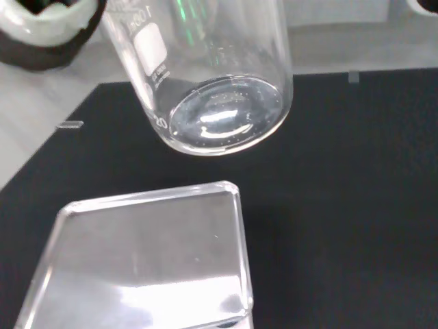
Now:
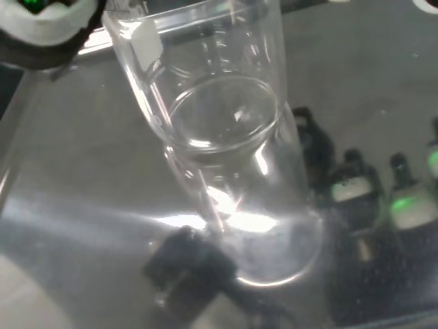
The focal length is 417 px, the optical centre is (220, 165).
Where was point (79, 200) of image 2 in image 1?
[78, 281]
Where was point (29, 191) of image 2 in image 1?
[56, 275]
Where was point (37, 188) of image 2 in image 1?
[60, 274]
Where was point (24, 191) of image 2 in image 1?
[55, 275]
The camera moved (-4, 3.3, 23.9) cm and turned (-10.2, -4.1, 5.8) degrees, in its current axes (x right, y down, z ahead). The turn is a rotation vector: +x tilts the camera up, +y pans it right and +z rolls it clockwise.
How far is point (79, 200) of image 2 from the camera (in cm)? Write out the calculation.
Same point in image 1: (78, 281)
Lens distortion: small
Corrected for the turn = (78, 281) rotated by (10.2, 4.1, -5.8) degrees = (123, 214)
Disparity in x = 123 - 79 = 44 px
Pixels from centre = 123 - 220 = -97 px
Depth = (focal length × move right - pixels from centre × move ahead) / disparity = (417 × (-4) - (-97) × 23.9) / 44 = (-1668 - (-2318.3)) / 44 = 650.3 / 44 = 14.8 cm
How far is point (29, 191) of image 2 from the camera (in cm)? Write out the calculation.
Same point in image 1: (56, 275)
Lens distortion: small
Corrected for the turn = (56, 275) rotated by (10.2, 4.1, -5.8) degrees = (102, 210)
Disparity in x = 102 - 29 = 73 px
Pixels from centre = 102 - 220 = -118 px
Depth = (focal length × move right - pixels from centre × move ahead) / disparity = (417 × (-4) - (-118) × 23.9) / 73 = (-1668 - (-2820.2)) / 73 = 1152.2 / 73 = 15.8 cm
